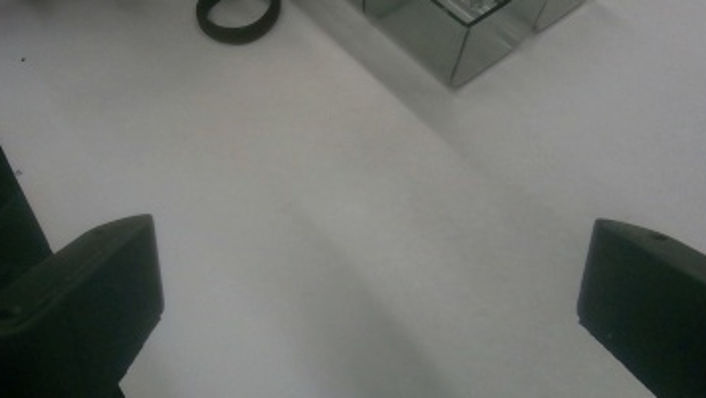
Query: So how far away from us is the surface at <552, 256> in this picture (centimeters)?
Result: 17.8 cm
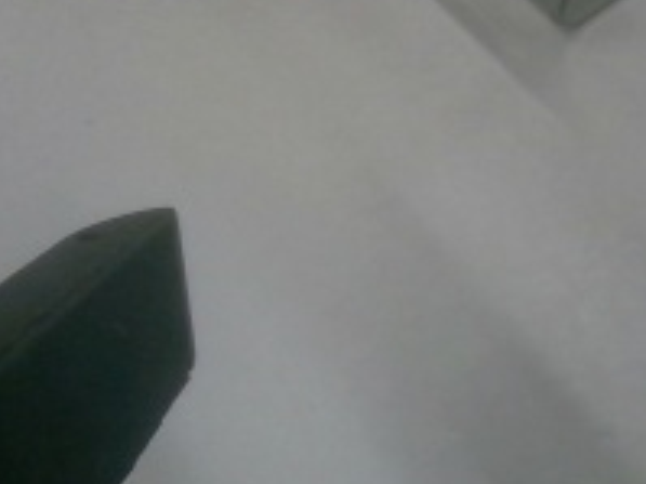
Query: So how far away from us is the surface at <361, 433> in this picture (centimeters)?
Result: 15.8 cm
